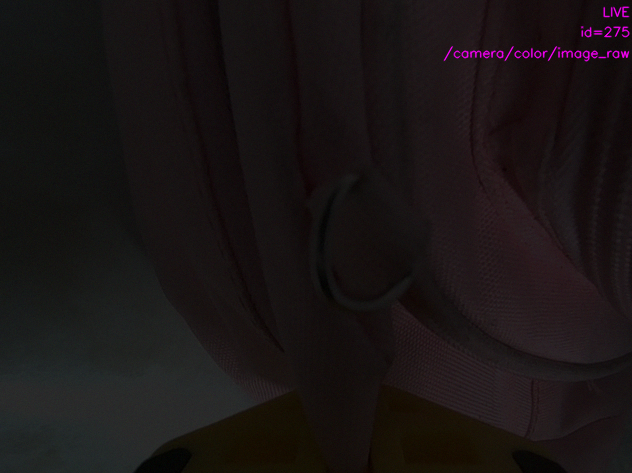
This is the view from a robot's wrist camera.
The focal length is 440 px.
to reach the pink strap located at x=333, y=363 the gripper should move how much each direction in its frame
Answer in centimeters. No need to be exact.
0 cm to the left, then 3 cm up, then 2 cm back
